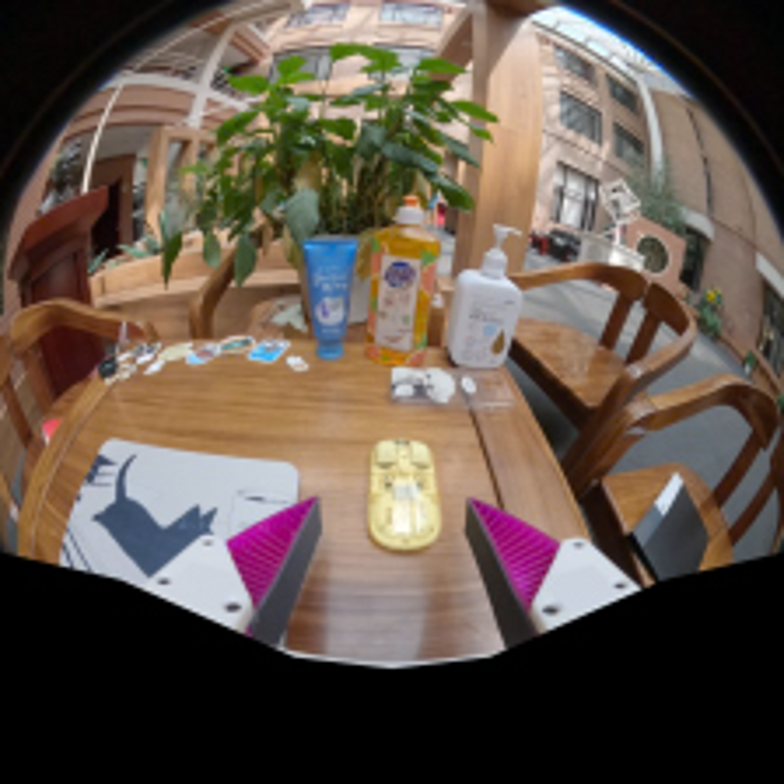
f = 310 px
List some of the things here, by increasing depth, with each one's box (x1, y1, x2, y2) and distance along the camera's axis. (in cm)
yellow computer mouse: [368, 441, 441, 550], 22.4 cm
orange dish soap bottle: [368, 196, 441, 368], 32.6 cm
blue squeeze tube: [304, 238, 357, 360], 34.4 cm
white pump bottle: [448, 224, 522, 368], 36.9 cm
sticker: [158, 343, 192, 360], 40.2 cm
sticker: [186, 343, 220, 364], 40.7 cm
sticker: [248, 340, 290, 364], 41.9 cm
sticker: [220, 336, 256, 354], 43.0 cm
wooden chair: [189, 248, 444, 346], 73.8 cm
wooden chair: [511, 262, 696, 480], 80.0 cm

